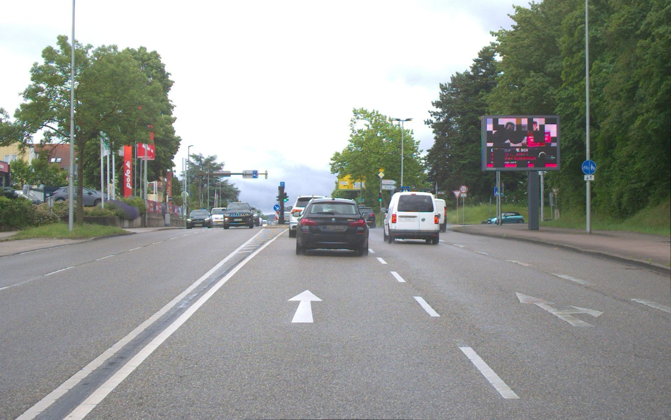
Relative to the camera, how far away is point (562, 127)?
199ft

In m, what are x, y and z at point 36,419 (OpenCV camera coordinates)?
(-2.01, 1.43, 8.08)

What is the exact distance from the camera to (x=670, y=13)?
4639 cm

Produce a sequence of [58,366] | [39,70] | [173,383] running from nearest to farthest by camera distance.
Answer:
[173,383] → [58,366] → [39,70]

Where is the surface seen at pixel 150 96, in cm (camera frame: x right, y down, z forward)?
(-806, -477, 5270)

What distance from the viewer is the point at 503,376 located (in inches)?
405

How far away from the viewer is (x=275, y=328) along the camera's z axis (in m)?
13.6

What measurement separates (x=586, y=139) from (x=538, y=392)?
58.8m

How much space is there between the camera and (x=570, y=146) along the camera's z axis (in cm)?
6050

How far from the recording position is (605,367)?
11.0 meters

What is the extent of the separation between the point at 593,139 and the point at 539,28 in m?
7.52

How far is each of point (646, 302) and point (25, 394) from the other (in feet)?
36.1

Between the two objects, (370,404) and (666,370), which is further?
(666,370)

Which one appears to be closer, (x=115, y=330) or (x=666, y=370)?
(x=666, y=370)

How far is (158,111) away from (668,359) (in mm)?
44258

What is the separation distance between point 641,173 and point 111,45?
26744 millimetres

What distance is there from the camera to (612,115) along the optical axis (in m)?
60.5

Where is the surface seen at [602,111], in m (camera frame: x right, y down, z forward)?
(13.45, -4.69, 59.81)

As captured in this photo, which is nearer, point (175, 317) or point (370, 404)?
point (370, 404)

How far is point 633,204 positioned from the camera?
61.4m

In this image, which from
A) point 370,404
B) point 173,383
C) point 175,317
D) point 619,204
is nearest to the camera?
point 370,404

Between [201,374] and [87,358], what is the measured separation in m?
1.41

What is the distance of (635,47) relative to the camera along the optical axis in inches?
2060
